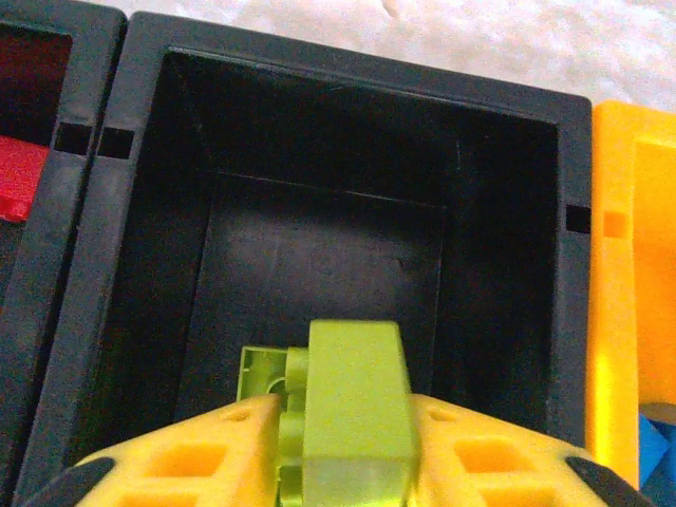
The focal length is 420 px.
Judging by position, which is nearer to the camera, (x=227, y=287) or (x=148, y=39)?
(x=148, y=39)

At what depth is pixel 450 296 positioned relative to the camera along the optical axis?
163mm

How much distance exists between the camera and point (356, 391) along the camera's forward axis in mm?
77

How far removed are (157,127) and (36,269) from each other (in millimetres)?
42

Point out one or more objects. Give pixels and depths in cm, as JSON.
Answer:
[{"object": "lime brick", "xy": [354, 406], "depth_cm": 7.5}]

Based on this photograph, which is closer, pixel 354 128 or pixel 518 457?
pixel 518 457

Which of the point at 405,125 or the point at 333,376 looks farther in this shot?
the point at 405,125

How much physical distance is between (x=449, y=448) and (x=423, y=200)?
122 mm

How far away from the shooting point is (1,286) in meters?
0.155

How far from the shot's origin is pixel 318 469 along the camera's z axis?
70 mm

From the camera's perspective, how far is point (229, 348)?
0.527 ft

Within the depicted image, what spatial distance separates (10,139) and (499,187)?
6.16 inches

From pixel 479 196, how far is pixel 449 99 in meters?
0.046

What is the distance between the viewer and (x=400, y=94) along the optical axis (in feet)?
0.341

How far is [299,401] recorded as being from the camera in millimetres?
86

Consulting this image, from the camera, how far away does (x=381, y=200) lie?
178mm

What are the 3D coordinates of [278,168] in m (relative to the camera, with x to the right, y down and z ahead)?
(-0.023, -0.034, 0.160)

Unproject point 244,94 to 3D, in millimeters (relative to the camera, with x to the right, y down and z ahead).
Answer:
(-25, -44, 111)
